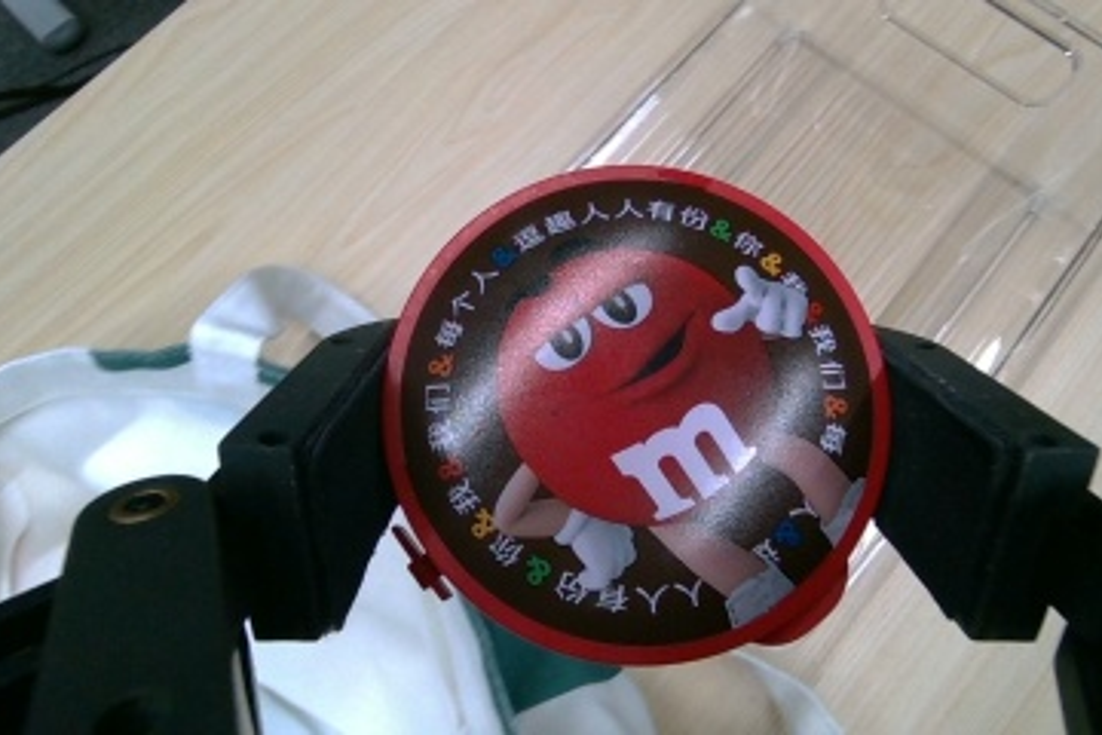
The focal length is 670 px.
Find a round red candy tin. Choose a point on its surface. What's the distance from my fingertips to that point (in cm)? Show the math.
Where the fingertips would meet: at (642, 405), depth ~ 11.2 cm
Round red candy tin: at (638, 390), depth ~ 7.5 cm
Forward = object depth - fingertip depth = 7.5 - 11.2 = -3.7 cm
Right of the fingertips ~ -0.4 cm
Down from the fingertips ~ -0.4 cm
Total distance = sqrt(forward**2 + right**2 + down**2) = sqrt((-3.7)**2 + (-0.4)**2 + (-0.4)**2) = 3.7 cm
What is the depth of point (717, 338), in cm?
7.6
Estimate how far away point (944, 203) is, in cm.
31.8
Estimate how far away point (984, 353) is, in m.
0.299
